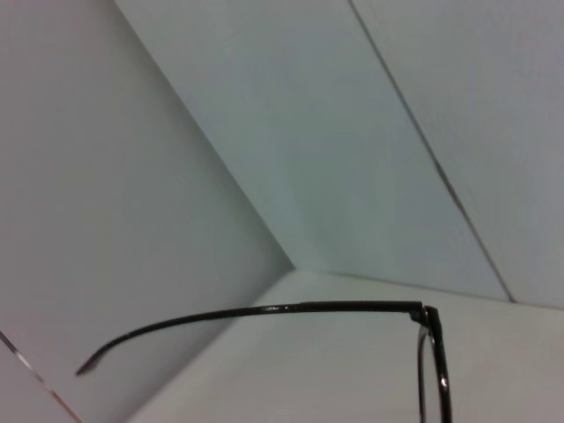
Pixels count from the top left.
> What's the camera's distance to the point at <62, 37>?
The camera is 65.7 cm from the point at <62, 37>.
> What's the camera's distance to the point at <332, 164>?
The camera is 60.3 cm from the point at <332, 164>.
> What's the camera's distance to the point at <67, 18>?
The camera is 66.2 cm from the point at <67, 18>.
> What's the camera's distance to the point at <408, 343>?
The camera is 55.4 cm from the point at <408, 343>.
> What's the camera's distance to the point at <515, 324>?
The camera is 49.5 cm from the point at <515, 324>.
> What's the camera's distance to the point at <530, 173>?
The camera is 41.4 cm from the point at <530, 173>.
